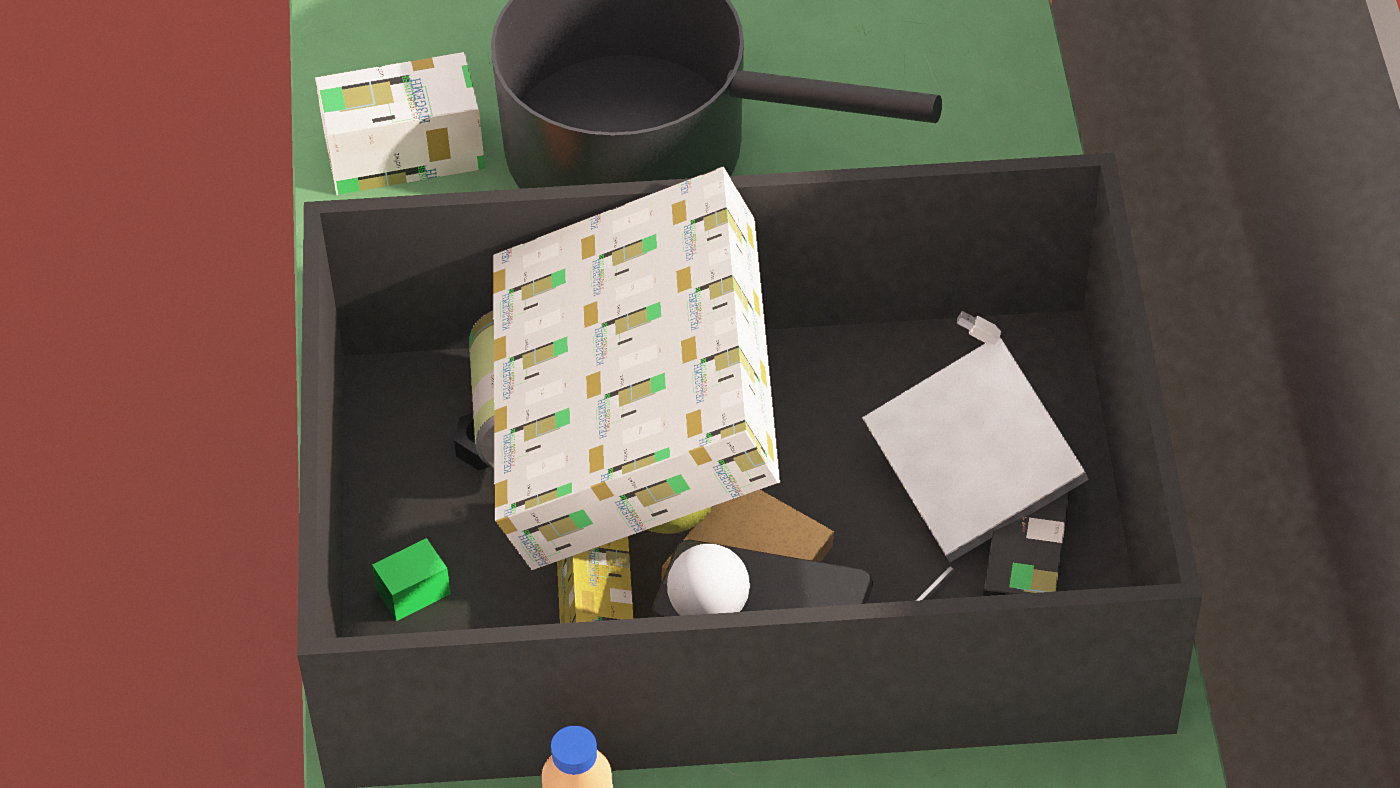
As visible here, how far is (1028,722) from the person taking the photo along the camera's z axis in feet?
7.33

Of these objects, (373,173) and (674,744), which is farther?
(373,173)

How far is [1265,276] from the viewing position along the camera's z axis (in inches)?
98.76

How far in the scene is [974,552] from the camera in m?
2.35

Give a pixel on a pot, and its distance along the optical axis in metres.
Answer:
(643, 88), 2.648 metres

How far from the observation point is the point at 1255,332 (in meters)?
2.56

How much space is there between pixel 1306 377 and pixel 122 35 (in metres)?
1.84

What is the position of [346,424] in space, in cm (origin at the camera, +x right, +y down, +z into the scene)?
(-26.9, 2.3, 243.8)

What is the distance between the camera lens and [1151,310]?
9.840ft

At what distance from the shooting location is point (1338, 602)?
2358 millimetres

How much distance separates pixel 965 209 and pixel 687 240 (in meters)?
0.23

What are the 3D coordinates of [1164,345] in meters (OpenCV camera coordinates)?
(0.428, -0.045, 2.949)

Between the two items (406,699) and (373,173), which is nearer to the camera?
(406,699)

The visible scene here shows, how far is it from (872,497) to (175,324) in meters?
1.33

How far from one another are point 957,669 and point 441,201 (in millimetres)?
523

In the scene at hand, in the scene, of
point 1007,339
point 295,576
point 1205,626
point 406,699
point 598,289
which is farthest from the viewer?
point 295,576

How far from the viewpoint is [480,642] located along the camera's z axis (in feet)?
6.93

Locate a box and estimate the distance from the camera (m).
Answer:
(975,448), 2.349 m

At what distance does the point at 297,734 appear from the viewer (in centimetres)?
317.7
